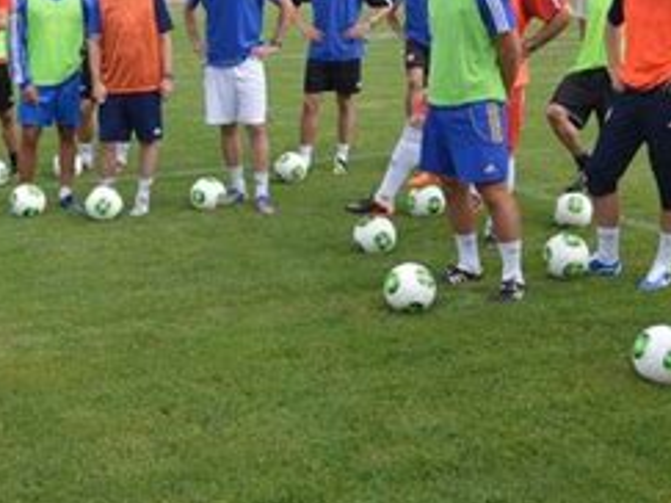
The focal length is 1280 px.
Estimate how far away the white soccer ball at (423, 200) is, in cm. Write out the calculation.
Opposite edges: (406, 200), (445, 200)
Actual span ≈ 31.8 cm
Span in the image = 445 - 406 = 39 px
Depth = focal length * actual span / span in the image = 1280 * 31.8 / 39 = 1043.7 cm
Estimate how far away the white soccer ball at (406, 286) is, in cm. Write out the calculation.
Opposite edges: (382, 286), (437, 286)
Actual span ≈ 32.5 cm
Span in the image = 437 - 382 = 55 px
Depth = focal length * actual span / span in the image = 1280 * 32.5 / 55 = 756.4 cm
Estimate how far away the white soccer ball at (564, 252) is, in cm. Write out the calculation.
Opposite edges: (564, 231), (564, 278)
Actual span ≈ 30.9 cm
Span in the image = 278 - 231 = 47 px
Depth = focal length * actual span / span in the image = 1280 * 30.9 / 47 = 841.5 cm
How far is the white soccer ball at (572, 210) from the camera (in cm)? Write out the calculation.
Opposite edges: (553, 210), (592, 210)
Actual span ≈ 30.6 cm
Span in the image = 592 - 553 = 39 px
Depth = focal length * actual span / span in the image = 1280 * 30.6 / 39 = 1004.3 cm
